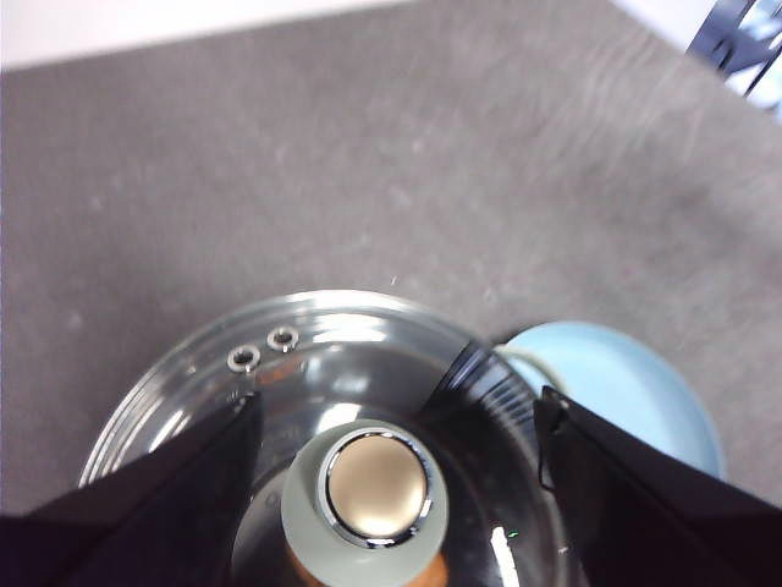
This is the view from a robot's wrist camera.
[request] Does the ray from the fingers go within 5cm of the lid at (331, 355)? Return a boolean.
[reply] False
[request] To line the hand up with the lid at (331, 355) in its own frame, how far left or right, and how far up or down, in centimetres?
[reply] Left: 4.0cm, down: 7.4cm
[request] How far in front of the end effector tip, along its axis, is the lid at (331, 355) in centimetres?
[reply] 17.4cm
